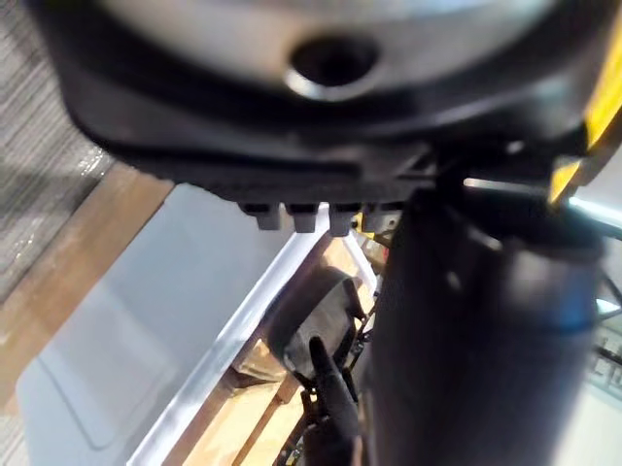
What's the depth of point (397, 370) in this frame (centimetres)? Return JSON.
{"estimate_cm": 6.2}
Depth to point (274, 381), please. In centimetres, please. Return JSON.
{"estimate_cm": 44.5}
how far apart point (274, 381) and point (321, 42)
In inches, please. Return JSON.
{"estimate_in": 18.6}
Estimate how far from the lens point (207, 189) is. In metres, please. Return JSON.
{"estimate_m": 0.066}
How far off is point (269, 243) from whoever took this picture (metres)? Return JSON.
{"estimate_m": 0.350}
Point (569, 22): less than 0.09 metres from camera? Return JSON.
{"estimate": true}
